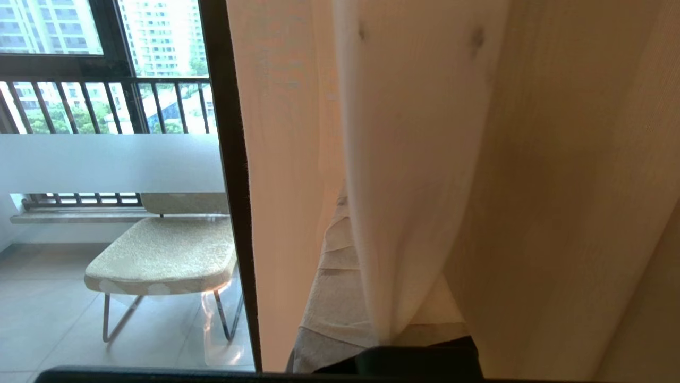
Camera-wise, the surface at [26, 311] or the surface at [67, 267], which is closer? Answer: surface at [26, 311]
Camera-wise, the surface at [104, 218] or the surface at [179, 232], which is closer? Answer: surface at [179, 232]
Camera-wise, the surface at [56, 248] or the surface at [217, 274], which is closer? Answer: surface at [217, 274]
